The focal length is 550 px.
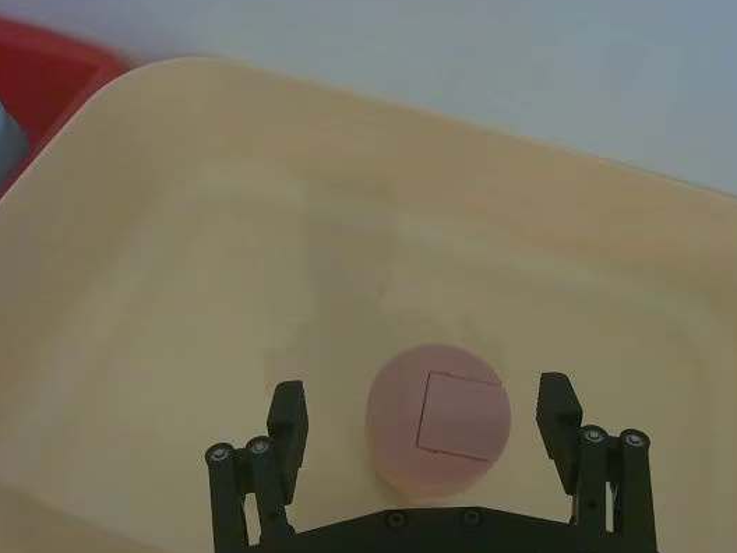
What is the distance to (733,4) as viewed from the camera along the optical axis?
0.22 metres

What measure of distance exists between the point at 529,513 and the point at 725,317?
154 mm

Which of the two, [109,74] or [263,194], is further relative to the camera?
[263,194]

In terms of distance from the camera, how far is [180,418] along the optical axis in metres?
0.27

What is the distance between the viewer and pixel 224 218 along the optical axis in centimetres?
31.6

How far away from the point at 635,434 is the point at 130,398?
8.92 inches

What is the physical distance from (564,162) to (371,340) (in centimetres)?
12.9

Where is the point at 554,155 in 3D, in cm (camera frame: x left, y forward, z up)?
(-8.9, 25.8, 5.7)

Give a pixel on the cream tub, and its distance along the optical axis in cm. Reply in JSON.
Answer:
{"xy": [161, 235], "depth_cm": 30.9}

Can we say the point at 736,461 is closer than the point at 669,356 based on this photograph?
Yes

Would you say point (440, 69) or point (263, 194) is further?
point (263, 194)

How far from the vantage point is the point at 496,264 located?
0.994 ft

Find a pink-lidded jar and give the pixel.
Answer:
[438,419]

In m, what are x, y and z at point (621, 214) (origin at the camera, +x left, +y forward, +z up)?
(-0.128, 0.269, 0.031)

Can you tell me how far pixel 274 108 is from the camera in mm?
286

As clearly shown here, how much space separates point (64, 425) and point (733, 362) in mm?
338

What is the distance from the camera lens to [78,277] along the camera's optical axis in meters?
0.27

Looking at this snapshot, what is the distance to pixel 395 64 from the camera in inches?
10.29

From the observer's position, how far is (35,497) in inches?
9.64
